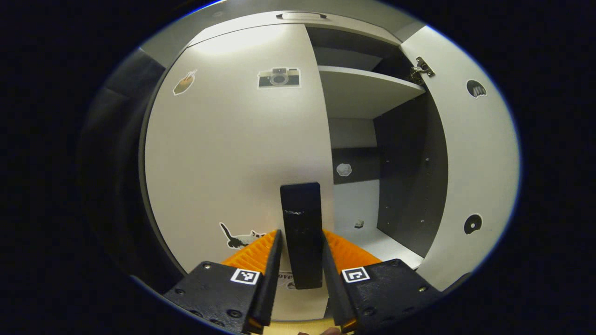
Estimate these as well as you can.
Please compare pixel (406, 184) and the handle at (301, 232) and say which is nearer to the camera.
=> the handle at (301, 232)
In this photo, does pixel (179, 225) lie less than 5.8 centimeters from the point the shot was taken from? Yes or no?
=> no
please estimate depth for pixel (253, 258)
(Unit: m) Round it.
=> 0.08 meters
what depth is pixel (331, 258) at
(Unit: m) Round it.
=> 0.08 meters
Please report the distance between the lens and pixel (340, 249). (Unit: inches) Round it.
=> 4 inches
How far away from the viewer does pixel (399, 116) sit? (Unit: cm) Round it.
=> 28 centimeters
